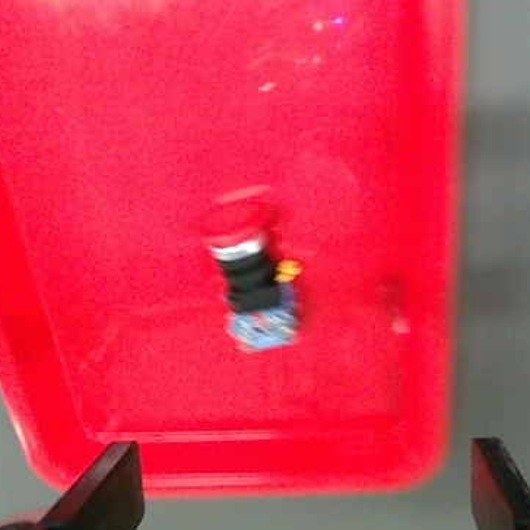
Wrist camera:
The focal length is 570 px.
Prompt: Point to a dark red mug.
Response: Can't see any dark red mug.

